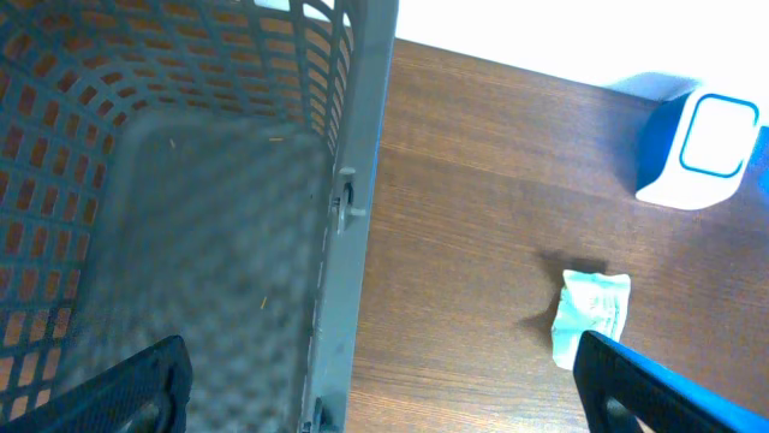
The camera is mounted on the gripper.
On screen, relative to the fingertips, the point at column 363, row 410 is lower.
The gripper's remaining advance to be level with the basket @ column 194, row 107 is 0.373 metres.
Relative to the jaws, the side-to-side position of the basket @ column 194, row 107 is 0.215 metres to the left.
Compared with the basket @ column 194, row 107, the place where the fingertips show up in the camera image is lower.
